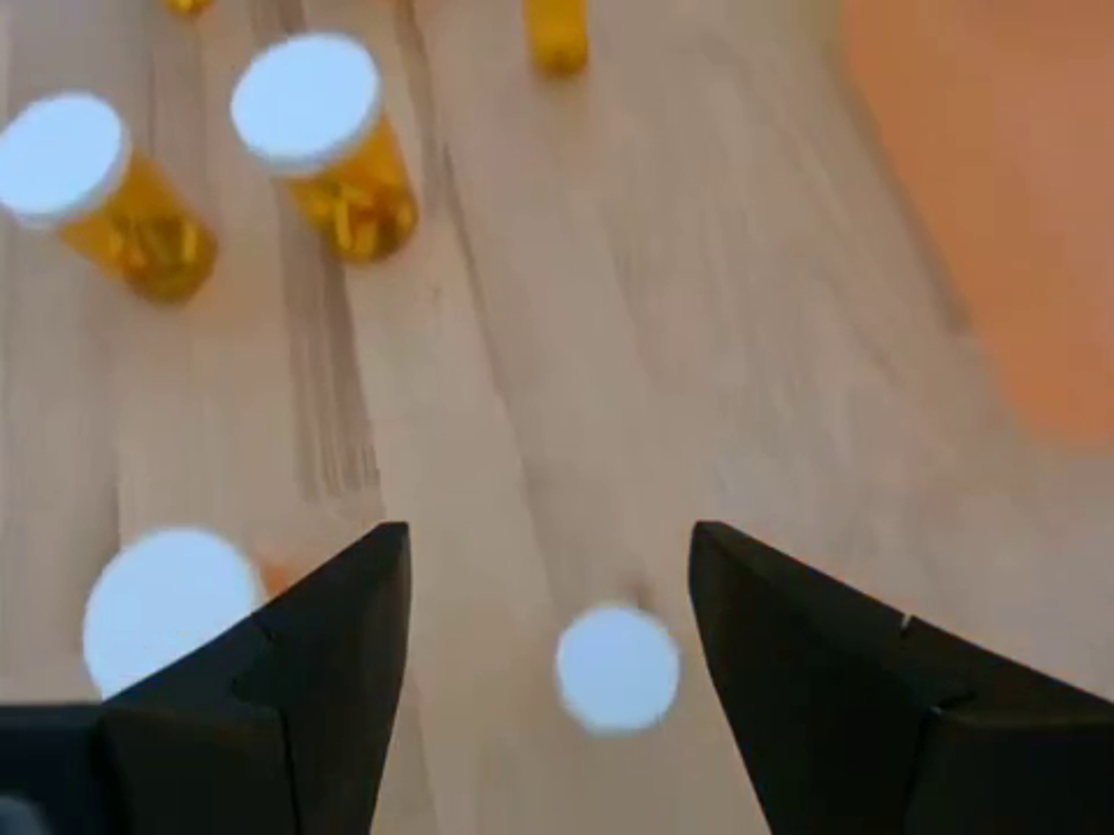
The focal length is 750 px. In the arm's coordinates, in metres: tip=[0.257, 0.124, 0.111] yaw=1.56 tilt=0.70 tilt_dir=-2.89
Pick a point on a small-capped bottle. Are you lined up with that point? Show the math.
Small-capped bottle: at (616, 669)
Spot straight below the gripper: (599, 607)
Error right in the picture ~ 0.006 m
Error up in the picture ~ -0.018 m
Picture right, in the arm's axes = (cos(yaw), sin(yaw)) = (cos(1.56), sin(1.56)) = (0.011, 1.000)
Picture up, in the arm's axes = (-sin(yaw), cos(yaw)) = (-1.000, 0.011)
Move = error right * picture right + error up * picture up = 0.006 * (0.011, 1.000) + (-0.018) * (-1.000, 0.011) = (0.018, 0.006) m
New position = tip + move = (0.257, 0.124) + (0.018, 0.006) = (0.275, 0.130) m
Distance to move = sqrt(0.018**2 + 0.006**2) = 0.019 m
Lined up (within 0.02 m)? 0.019 < 0.02, so yes
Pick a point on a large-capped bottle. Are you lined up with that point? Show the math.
Large-capped bottle: at (172, 608)
Spot straight below the gripper: (599, 607)
Error right in the picture ~ -0.098 m
Error up in the picture ~ -0.005 m
Picture right, in the arm's axes = (cos(yaw), sin(yaw)) = (cos(1.56), sin(1.56)) = (0.011, 1.000)
Picture up, in the arm's axes = (-sin(yaw), cos(yaw)) = (-1.000, 0.011)
Move = error right * picture right + error up * picture up = -0.098 * (0.011, 1.000) + (-0.005) * (-1.000, 0.011) = (0.004, -0.098) m
New position = tip + move = (0.257, 0.124) + (0.004, -0.098) = (0.261, 0.026) m
Distance to move = sqrt(0.004**2 + (-0.098)**2) = 0.098 m
Lined up (within 0.02 m)? 0.098 >= 0.02, so no
